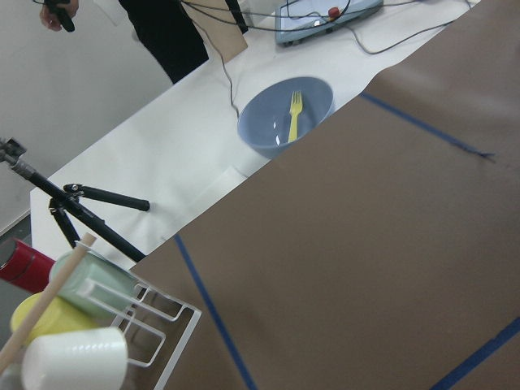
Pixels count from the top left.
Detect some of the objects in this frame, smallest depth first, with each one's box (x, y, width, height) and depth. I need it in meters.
white cup: [21, 327, 107, 63]; 0.393 m
yellow cup: [11, 293, 87, 52]; 0.417 m
wooden stick: [0, 233, 96, 142]; 0.419 m
light green cup: [50, 252, 87, 66]; 0.436 m
white wire dish rack: [76, 271, 126, 119]; 0.524 m
black tripod: [0, 138, 150, 124]; 0.674 m
red cup: [0, 239, 54, 54]; 0.722 m
blue bowl: [238, 77, 96, 81]; 0.772 m
yellow fork: [288, 91, 15, 51]; 0.773 m
light blue electronic device: [275, 0, 109, 46]; 1.036 m

